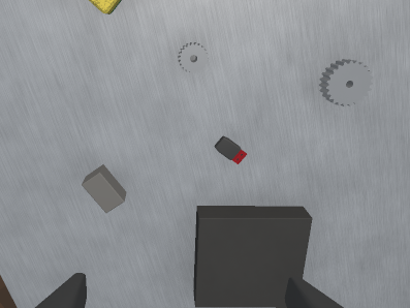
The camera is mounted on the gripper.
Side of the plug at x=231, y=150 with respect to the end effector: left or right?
right
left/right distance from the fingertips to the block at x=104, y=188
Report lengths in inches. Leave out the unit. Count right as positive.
-2.4
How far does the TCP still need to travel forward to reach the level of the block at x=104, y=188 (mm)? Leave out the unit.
218
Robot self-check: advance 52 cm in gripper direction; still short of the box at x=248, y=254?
No
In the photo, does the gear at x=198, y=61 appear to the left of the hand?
No
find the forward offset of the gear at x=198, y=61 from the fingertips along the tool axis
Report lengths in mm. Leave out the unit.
227
